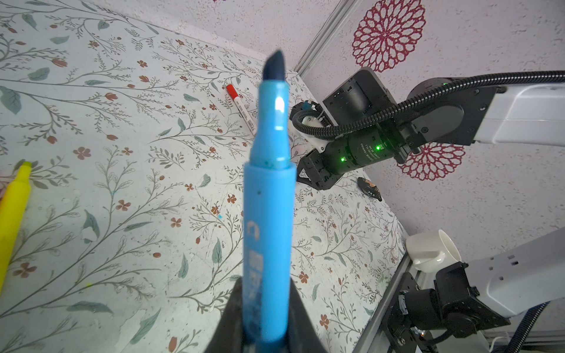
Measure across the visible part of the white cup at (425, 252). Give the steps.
Real size ≈ 11.4 cm
Endpoints: (411, 258), (452, 241)
Apparent size = √((452 − 411)² + (258 − 241)²) = 44 px
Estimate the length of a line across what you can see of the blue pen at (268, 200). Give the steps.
Real size ≈ 1.4 cm
Endpoints: (243, 200), (294, 201)
Apparent size = √((294 − 243)² + (201 − 200)²) = 51 px
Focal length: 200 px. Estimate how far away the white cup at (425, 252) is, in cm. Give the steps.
Distance from the camera = focal length × real size ÷ apparent size = 200 × 11.4 ÷ 44 = 51.8 cm
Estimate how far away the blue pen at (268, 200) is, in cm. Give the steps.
Distance from the camera = focal length × real size ÷ apparent size = 200 × 1.4 ÷ 51 = 5.5 cm
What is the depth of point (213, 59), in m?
0.517
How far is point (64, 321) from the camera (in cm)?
16.8
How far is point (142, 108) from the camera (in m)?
0.320
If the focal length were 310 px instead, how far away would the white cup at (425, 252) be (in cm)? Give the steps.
Distance from the camera = focal length × real size ÷ apparent size = 310 × 11.4 ÷ 44 = 80.3 cm
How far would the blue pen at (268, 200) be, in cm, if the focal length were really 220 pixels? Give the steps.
Distance from the camera = focal length × real size ÷ apparent size = 220 × 1.4 ÷ 51 = 6.0 cm
